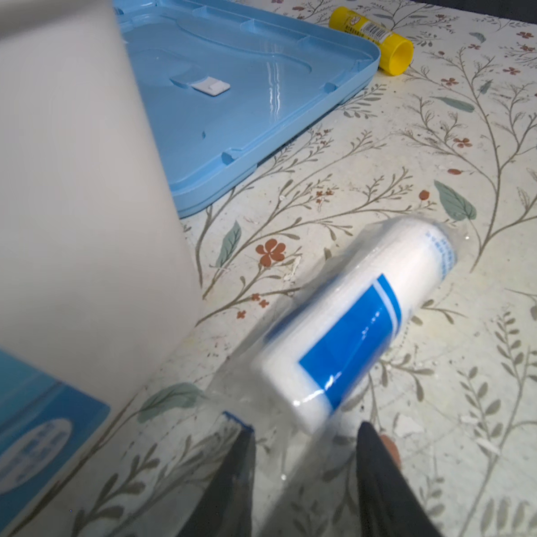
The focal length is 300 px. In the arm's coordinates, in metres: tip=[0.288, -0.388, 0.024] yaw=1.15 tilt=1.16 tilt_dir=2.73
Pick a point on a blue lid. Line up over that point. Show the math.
Blue lid: pixel (294, 68)
Going straight down, the gripper lands at: (303, 449)
Offset right in the image ≈ -0.005 m
Offset up in the image ≈ 0.271 m
Image right, in the arm's axes = (cos(yaw), sin(yaw)) = (cos(1.15), sin(1.15)) = (0.408, 0.913)
Image up, in the arm's axes = (-sin(yaw), cos(yaw)) = (-0.913, 0.408)
Move = offset right × image right + offset up × image up = -0.005 × (0.408, 0.913) + 0.271 × (-0.913, 0.408) = (-0.249, 0.106) m
New position = tip + move = (0.288, -0.388) + (-0.249, 0.106) = (0.039, -0.282) m
Length of the move = √((-0.249)² + 0.106²) = 0.271 m
Lined up to begin with (within 0.02 m)? 0.271 ≥ 0.02, so no
